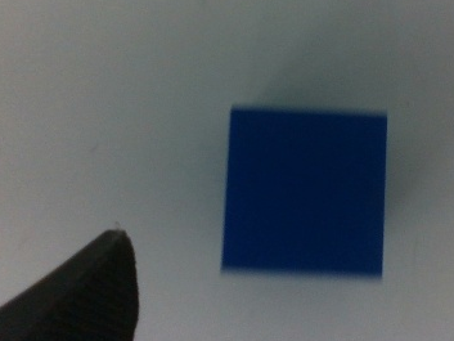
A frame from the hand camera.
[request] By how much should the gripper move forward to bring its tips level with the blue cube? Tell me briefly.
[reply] Approx. 63 mm.
